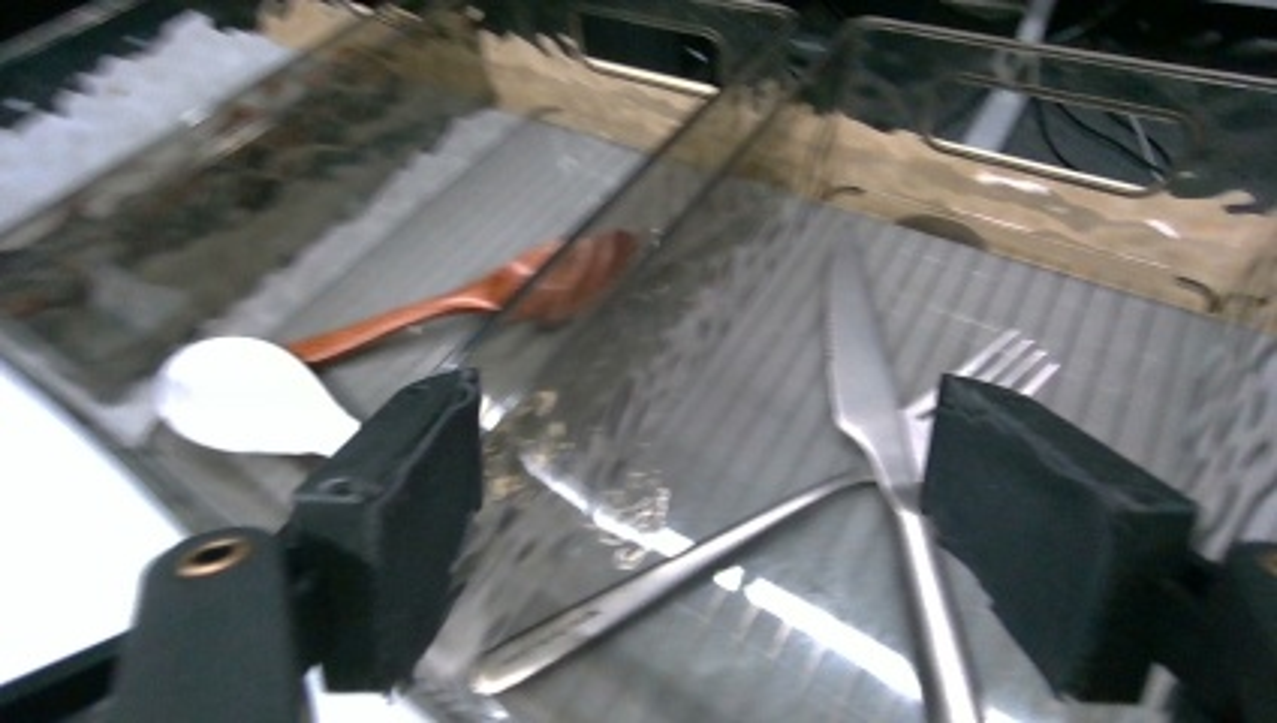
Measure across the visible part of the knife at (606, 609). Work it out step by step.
Real size ~ 12.5 cm
Edge pixels: (471, 685), (842, 479)
Apparent size = sqrt((842 - 471)**2 + (685 - 479)**2) = 424 px
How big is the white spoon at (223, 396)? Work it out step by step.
Real size ~ 5.8 cm
Edge pixels: (155, 396), (329, 396)
Apparent size = 329 - 155 = 174 px
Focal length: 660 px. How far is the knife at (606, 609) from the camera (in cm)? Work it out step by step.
Depth = focal length * real size / apparent size = 660 * 12.5 / 424 = 19.5 cm
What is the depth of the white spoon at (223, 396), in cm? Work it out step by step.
Depth = focal length * real size / apparent size = 660 * 5.8 / 174 = 22.0 cm
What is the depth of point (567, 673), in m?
0.184
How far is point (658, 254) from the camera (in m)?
0.184
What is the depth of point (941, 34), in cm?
23.1
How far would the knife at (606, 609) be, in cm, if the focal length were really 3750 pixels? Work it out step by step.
Depth = focal length * real size / apparent size = 3750 * 12.5 / 424 = 110.6 cm
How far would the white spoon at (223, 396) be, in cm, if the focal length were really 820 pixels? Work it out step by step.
Depth = focal length * real size / apparent size = 820 * 5.8 / 174 = 27.3 cm
